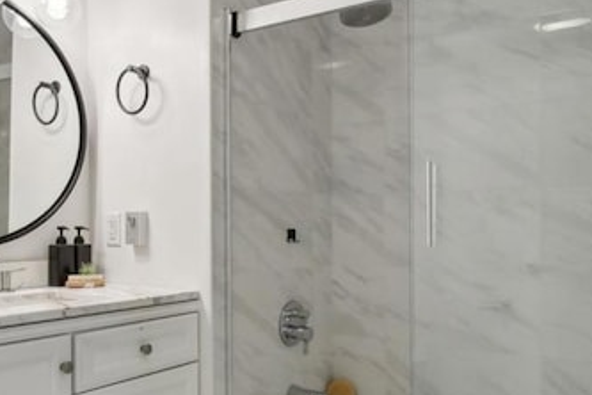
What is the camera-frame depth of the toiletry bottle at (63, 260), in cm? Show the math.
Edges: (62, 225), (62, 286)
Actual span parallel to the image plane ≈ 23.2 cm
Apparent span = 286 − 225 = 61 px
Focal length ≈ 550 px
Depth = focal length × actual span ÷ apparent span = 550 × 23.2 ÷ 61 = 209.2 cm
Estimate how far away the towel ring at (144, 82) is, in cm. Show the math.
Edges: (132, 64), (132, 116)
Actual span parallel to the image plane ≈ 19.7 cm
Apparent span = 116 − 64 = 52 px
Depth = focal length × actual span ÷ apparent span = 550 × 19.7 ÷ 52 = 208.4 cm
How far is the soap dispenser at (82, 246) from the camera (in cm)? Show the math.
Edges: (78, 225), (81, 273)
Actual span parallel to the image plane ≈ 18.4 cm
Apparent span = √((81 − 78)² + (273 − 225)²) = 48 px
Depth = focal length × actual span ÷ apparent span = 550 × 18.4 ÷ 48 = 210.8 cm
